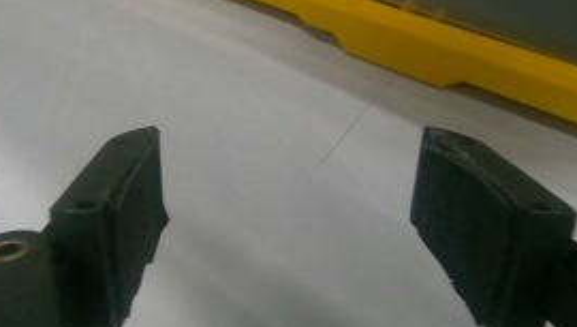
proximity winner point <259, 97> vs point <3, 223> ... point <3, 223>
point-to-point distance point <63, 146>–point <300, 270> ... 11 cm
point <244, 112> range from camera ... 21 cm
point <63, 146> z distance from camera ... 19 cm
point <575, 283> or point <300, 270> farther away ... point <300, 270>
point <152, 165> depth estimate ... 9 cm
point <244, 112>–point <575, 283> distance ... 15 cm
